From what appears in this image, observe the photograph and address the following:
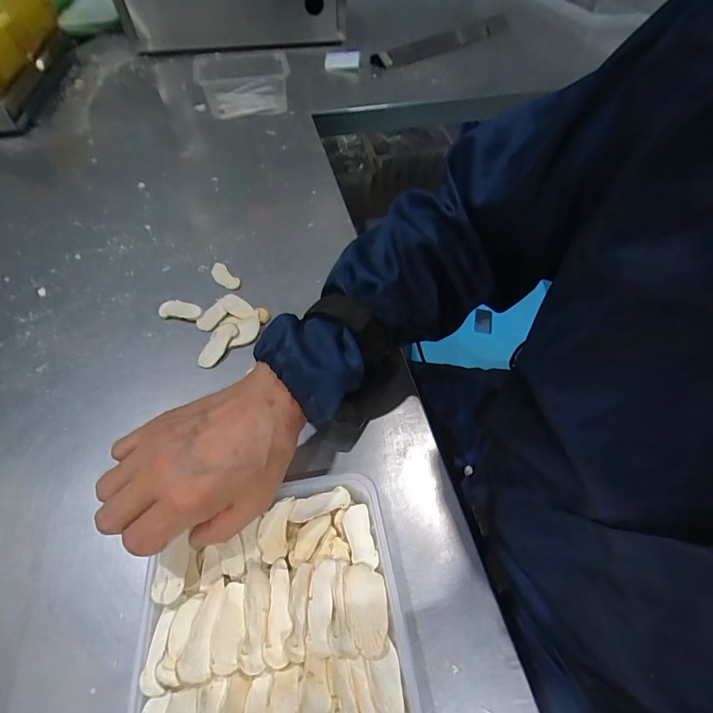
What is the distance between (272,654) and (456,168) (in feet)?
1.116

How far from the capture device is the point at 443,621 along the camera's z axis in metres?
0.249

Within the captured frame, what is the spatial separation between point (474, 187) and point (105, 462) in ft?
1.198

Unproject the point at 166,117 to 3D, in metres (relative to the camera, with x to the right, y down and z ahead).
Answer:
(-0.374, -0.470, 0.723)

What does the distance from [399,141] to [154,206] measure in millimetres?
1246

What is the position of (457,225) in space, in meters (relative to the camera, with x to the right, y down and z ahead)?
(0.074, -0.096, 0.270)

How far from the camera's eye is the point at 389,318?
0.879 feet

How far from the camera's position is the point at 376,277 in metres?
0.260

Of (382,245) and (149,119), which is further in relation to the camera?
(149,119)

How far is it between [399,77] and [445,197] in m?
0.840

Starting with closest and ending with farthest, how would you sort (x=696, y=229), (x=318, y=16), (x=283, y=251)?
1. (x=696, y=229)
2. (x=283, y=251)
3. (x=318, y=16)

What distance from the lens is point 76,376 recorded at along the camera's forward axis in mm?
358

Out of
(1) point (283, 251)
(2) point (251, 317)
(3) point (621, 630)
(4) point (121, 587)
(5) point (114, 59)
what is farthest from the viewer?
(5) point (114, 59)

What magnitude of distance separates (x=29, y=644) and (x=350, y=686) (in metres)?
0.213

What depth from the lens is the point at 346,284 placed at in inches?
10.56

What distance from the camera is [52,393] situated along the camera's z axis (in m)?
0.348

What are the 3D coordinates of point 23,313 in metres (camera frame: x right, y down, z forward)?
(-0.364, -0.048, 0.403)

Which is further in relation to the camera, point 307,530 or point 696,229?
point 307,530

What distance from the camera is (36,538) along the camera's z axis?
0.278m

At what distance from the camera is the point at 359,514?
0.890ft

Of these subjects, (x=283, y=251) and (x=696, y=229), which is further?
(x=283, y=251)

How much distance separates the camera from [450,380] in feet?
1.504

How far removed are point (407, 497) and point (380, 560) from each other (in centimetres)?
5.8
